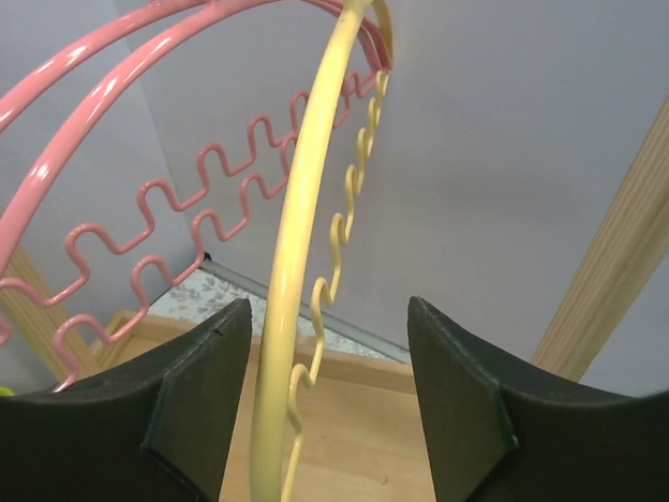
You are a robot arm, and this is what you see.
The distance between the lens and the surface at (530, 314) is 523 millimeters.
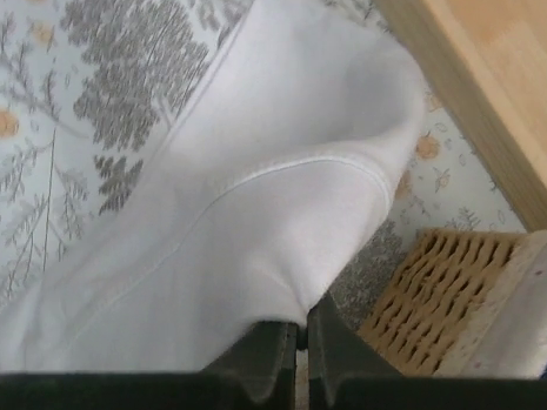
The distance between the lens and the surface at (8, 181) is 329 millimeters.
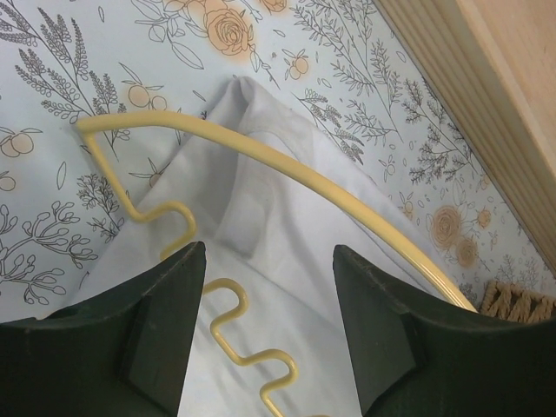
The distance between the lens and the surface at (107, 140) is 178 millimeters.
